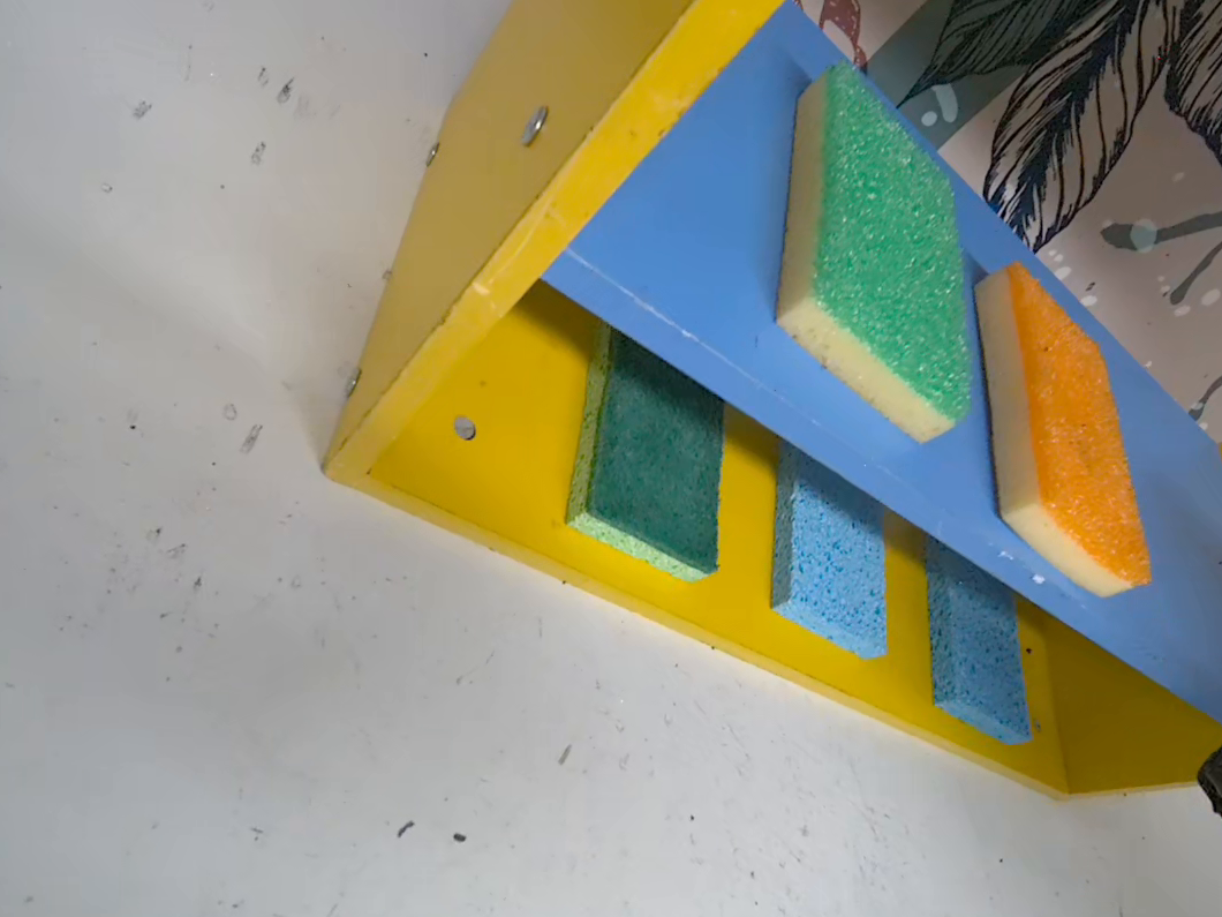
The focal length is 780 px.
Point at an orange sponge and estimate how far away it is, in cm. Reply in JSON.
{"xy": [1069, 509], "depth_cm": 27.2}
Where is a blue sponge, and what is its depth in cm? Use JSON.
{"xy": [831, 589], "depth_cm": 40.5}
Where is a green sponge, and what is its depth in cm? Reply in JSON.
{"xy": [654, 422], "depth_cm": 35.4}
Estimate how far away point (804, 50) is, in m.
0.31
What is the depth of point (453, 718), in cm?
28.2
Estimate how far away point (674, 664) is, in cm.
35.6
